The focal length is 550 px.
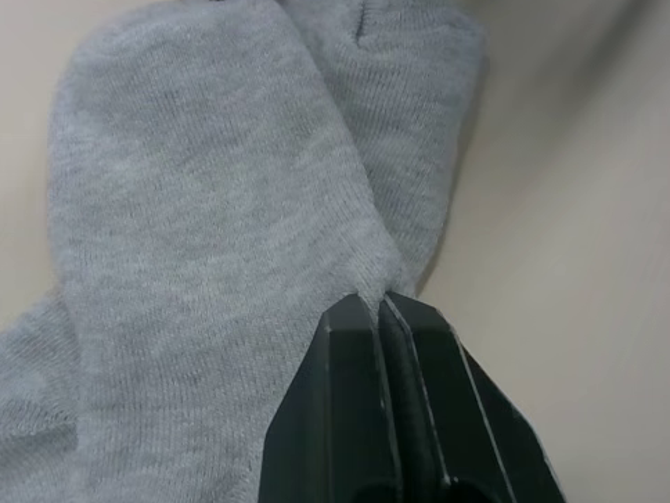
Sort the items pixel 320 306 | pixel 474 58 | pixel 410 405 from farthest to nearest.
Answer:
1. pixel 474 58
2. pixel 320 306
3. pixel 410 405

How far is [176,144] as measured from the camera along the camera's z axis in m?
0.129

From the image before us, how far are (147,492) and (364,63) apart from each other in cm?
10.3

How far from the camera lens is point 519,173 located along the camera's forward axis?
0.440 feet

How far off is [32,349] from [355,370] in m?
0.082

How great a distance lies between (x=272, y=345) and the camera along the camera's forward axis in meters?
0.101

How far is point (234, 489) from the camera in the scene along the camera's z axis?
92 mm

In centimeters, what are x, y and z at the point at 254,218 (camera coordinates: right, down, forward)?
(-1.8, -0.7, 11.7)

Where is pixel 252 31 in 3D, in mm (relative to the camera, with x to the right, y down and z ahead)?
(-21, -55, 137)

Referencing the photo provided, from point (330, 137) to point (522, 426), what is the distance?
7.6 centimetres

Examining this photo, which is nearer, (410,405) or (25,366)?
(410,405)

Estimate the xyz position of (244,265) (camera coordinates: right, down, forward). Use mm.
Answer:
(-19, 3, 113)

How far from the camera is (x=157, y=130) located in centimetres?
13.1

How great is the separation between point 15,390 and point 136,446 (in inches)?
1.34

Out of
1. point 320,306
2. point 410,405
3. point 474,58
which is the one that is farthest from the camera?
point 474,58

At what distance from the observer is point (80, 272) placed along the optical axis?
4.59 inches

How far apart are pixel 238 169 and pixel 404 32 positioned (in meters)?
0.054

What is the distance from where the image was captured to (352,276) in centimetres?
9.7

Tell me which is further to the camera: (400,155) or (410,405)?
(400,155)

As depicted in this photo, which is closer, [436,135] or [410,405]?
[410,405]

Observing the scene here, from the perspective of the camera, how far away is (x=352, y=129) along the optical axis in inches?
4.94

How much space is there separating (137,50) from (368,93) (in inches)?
2.45

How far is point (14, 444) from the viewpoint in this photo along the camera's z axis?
0.103 m
